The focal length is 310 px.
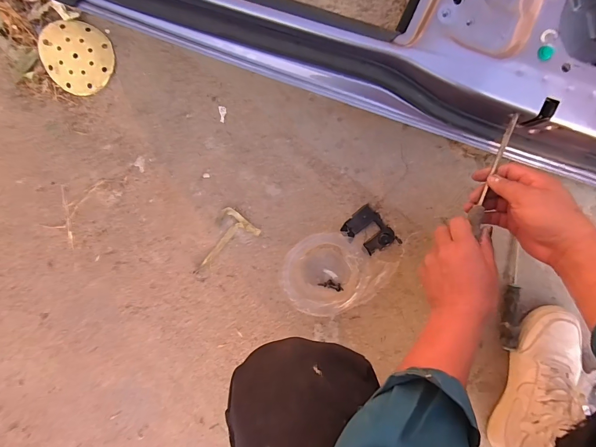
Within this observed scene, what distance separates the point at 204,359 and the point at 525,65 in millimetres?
758

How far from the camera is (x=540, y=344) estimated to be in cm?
53.1

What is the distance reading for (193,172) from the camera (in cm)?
61.7

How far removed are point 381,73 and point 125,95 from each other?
1.644 ft

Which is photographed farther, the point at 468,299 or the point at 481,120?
the point at 481,120

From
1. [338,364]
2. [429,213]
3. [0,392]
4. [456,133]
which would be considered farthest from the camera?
[0,392]

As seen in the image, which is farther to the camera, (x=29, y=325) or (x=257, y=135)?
(x=29, y=325)

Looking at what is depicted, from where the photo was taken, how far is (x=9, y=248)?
0.634 meters

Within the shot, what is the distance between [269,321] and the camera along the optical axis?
0.619 m

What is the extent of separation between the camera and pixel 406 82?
0.459 metres

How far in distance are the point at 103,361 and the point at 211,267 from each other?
32.7 centimetres

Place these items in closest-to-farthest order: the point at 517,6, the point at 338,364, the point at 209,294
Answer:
1. the point at 338,364
2. the point at 517,6
3. the point at 209,294

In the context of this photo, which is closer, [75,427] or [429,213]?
[429,213]

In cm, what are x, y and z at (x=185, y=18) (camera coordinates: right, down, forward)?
(-16.0, -29.2, 44.1)

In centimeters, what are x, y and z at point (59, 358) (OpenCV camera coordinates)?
(-52.1, 29.6, 67.8)

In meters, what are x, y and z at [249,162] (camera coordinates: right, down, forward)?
(-0.095, -0.120, 0.610)

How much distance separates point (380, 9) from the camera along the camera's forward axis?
1.850 feet

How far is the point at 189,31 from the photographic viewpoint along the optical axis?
451mm

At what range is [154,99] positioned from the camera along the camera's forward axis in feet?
2.033

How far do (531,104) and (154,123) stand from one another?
2.111 feet

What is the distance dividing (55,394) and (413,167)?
898 mm

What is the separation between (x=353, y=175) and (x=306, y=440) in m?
0.431

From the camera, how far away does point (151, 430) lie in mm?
686
